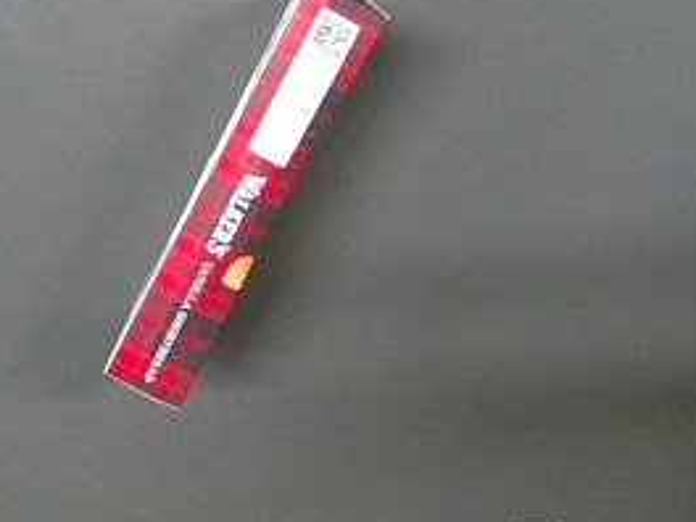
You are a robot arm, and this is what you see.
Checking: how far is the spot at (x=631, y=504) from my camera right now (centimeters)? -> Approximately 60.6 cm
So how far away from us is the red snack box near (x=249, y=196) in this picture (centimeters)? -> Approximately 47.1 cm
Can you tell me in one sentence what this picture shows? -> A red tartan box of Walker's vanilla shortbread lies at an angle on a plain grey surface.
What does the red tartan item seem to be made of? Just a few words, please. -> Thin printed cardboard
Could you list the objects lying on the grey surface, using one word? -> Box
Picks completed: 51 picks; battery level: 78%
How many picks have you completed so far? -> I have completed 51 picks so far.
